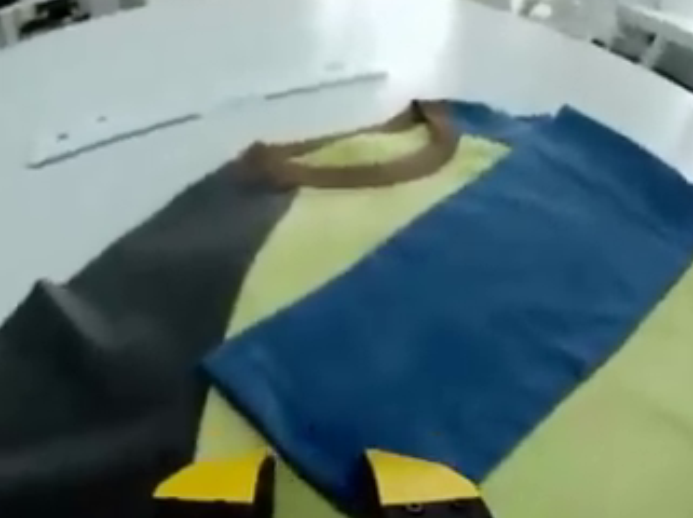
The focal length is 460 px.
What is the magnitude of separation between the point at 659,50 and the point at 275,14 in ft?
5.971

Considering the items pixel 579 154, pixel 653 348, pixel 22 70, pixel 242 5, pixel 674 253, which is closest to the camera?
pixel 653 348

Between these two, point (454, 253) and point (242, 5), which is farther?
point (242, 5)

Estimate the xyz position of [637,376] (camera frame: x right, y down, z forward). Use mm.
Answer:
(114, 45, 148)

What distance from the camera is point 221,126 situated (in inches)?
11.43

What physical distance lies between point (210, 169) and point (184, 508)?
201 mm

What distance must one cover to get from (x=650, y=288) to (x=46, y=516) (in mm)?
252

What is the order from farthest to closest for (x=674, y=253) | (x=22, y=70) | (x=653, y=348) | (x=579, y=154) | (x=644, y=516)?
1. (x=22, y=70)
2. (x=579, y=154)
3. (x=674, y=253)
4. (x=653, y=348)
5. (x=644, y=516)

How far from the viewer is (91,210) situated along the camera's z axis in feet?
0.710

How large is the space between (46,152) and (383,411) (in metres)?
0.285

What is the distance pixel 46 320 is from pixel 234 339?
79 millimetres

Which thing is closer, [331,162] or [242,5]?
[331,162]

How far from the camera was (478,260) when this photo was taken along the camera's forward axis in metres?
0.189

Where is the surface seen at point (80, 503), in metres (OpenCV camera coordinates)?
(-0.075, 0.070, 0.101)

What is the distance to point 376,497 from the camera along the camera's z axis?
0.093 m

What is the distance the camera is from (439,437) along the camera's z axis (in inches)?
5.15

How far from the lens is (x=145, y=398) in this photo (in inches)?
5.24

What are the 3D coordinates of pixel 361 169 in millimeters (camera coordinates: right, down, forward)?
(8, -47, 239)

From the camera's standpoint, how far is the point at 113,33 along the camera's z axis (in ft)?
1.776

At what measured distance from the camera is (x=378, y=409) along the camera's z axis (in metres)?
0.137

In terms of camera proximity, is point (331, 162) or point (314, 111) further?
point (314, 111)

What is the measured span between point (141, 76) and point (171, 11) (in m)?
0.350

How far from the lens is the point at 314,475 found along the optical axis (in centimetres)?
12.0
